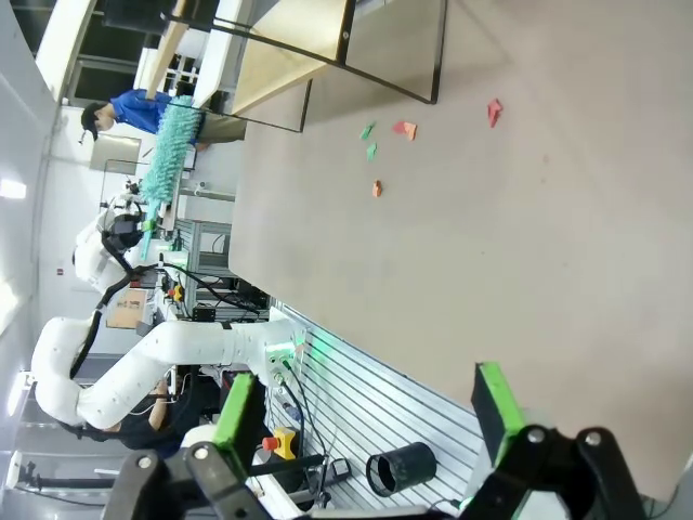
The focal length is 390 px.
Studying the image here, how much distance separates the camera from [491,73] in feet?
1.352

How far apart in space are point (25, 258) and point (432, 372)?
5.761m

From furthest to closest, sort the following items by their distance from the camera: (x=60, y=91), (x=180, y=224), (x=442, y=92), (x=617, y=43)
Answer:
(x=60, y=91), (x=180, y=224), (x=442, y=92), (x=617, y=43)

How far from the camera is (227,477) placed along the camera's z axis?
3.38 inches

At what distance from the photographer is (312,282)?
2.419ft

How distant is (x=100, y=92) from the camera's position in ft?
13.432

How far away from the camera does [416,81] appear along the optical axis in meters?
0.522

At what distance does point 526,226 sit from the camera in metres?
0.376

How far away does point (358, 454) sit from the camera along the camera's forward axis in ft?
2.675

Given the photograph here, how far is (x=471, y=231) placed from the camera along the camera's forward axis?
437mm

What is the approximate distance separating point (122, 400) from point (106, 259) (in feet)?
1.276

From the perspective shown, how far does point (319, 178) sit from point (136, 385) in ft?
2.132

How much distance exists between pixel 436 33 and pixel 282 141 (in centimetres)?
50.5

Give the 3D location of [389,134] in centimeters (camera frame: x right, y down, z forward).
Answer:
(6.5, -20.3, 56.9)

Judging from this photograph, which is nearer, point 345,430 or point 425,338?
point 425,338

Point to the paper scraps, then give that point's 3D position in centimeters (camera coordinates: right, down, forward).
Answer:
(404, 129), at (8.5, -20.3, 54.3)

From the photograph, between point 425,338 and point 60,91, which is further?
point 60,91

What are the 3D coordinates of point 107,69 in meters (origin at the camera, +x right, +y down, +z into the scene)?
(-3.171, -2.626, 4.003)
